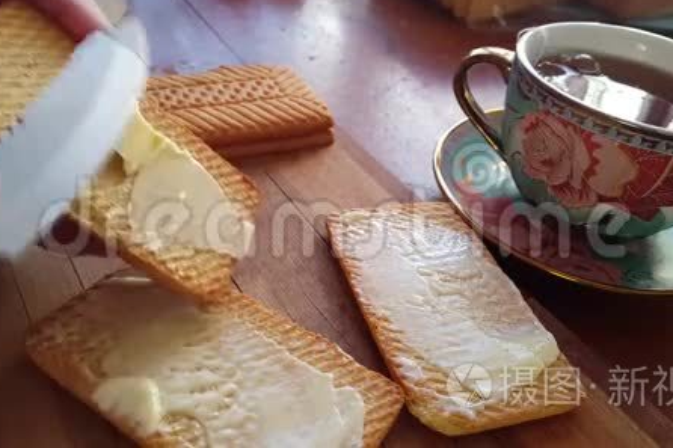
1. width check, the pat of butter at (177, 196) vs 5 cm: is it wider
No.
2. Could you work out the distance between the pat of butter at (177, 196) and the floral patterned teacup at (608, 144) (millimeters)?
About 159 mm.
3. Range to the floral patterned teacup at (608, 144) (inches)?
About 18.3 in.
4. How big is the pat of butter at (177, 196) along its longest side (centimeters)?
About 5.9 cm.
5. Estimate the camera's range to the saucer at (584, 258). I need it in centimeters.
About 48.9 cm.
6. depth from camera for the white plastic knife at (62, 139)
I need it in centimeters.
About 42.6 cm.
